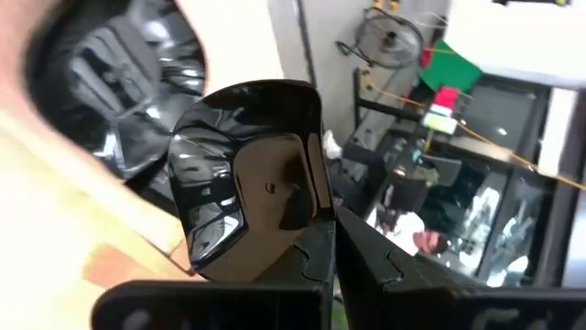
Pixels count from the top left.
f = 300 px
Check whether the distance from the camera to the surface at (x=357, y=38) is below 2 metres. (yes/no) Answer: no
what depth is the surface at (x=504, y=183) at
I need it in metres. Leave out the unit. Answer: 3.88
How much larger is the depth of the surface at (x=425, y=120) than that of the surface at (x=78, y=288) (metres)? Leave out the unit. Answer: 2.17
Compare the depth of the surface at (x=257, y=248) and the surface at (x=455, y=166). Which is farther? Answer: surface at (x=455, y=166)
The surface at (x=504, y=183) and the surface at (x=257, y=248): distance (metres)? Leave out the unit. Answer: 4.66
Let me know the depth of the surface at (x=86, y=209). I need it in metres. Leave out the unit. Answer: 0.34
